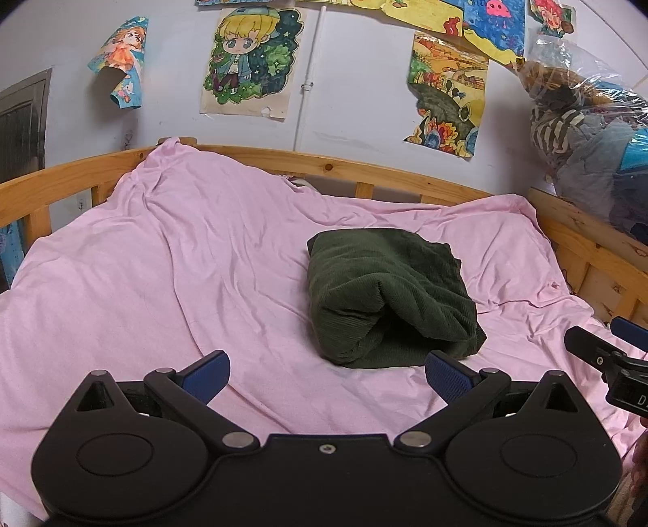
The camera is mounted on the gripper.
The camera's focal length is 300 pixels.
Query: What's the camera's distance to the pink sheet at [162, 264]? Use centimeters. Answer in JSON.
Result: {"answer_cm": 31.5}
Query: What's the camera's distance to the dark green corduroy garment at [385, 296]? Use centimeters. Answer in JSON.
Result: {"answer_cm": 31.5}
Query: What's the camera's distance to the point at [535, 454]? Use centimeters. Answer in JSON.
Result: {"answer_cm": 4.5}
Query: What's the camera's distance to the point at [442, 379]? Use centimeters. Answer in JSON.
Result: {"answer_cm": 11.4}
